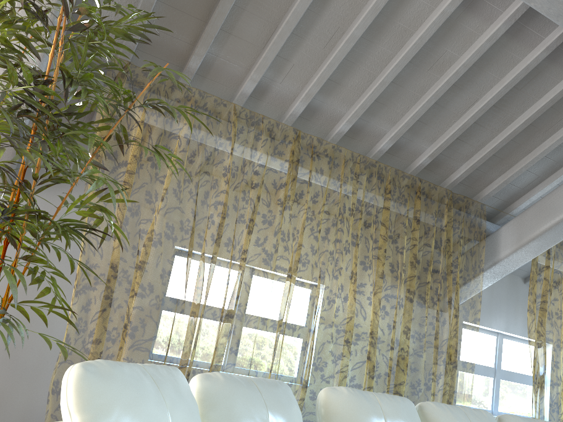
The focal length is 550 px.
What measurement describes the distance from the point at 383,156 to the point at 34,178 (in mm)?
3221

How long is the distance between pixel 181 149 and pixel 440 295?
5186 mm

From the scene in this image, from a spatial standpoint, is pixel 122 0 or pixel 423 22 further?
pixel 423 22

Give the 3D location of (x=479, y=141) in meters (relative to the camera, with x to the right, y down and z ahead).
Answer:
(1.69, -0.59, 4.63)

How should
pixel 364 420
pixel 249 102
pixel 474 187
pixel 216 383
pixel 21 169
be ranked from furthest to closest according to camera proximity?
pixel 474 187 > pixel 249 102 > pixel 21 169 > pixel 364 420 > pixel 216 383

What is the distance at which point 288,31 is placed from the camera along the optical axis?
11.9ft

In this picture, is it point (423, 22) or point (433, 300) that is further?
point (433, 300)

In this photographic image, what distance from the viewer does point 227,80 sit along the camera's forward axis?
400cm

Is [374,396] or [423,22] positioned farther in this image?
[423,22]

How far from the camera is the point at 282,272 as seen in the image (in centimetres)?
940

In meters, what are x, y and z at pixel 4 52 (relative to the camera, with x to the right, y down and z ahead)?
(-1.10, -0.63, 2.20)

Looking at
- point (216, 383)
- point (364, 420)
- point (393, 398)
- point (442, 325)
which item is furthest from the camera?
point (442, 325)

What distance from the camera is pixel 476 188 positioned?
512 cm

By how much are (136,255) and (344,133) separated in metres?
6.08

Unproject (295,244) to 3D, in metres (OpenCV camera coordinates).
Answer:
(0.25, 0.59, 9.53)

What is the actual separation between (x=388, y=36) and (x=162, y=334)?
22.0ft

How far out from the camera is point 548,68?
4055 mm

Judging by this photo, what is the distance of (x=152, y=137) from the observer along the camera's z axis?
32.2ft

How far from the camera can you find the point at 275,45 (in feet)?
12.2

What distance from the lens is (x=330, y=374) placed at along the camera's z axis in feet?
28.4

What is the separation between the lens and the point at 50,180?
2.11 metres

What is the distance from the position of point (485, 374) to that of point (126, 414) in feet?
19.1

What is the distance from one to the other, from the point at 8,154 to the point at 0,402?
5.56 feet
